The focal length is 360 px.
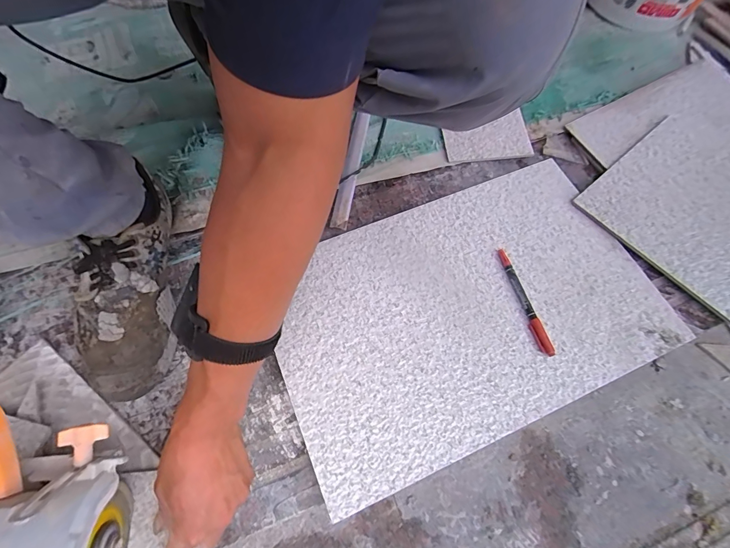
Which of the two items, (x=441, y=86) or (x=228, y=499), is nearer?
(x=441, y=86)

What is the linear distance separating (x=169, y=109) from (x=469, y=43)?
57.9cm

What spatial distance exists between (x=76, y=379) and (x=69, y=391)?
0.014m

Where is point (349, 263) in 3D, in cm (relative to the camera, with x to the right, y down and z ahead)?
(-2.1, -1.4, 47.7)

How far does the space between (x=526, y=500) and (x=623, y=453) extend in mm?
185

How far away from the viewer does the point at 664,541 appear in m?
0.536

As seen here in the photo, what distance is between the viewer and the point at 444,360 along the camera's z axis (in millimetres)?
429

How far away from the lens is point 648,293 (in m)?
0.482

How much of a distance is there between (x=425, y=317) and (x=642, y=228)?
0.346 meters

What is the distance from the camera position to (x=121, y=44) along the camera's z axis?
644mm

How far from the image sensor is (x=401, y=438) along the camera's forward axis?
0.392 metres

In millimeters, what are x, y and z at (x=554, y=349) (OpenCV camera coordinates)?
(227, 91, 433)

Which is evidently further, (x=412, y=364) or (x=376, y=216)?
(x=376, y=216)

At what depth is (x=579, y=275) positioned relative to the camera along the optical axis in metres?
0.493

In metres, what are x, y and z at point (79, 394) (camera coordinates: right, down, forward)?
(-0.322, 0.136, 0.409)

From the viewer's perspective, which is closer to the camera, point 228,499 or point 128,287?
point 228,499

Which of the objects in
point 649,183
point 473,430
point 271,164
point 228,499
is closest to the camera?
point 271,164

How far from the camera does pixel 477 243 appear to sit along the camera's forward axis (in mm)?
503

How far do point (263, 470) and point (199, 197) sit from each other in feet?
1.211

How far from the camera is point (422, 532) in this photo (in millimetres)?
534

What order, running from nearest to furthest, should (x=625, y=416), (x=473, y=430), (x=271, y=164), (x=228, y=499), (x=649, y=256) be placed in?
(x=271, y=164), (x=228, y=499), (x=473, y=430), (x=649, y=256), (x=625, y=416)

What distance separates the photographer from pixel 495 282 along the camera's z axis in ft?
1.559

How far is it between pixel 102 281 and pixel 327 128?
342mm
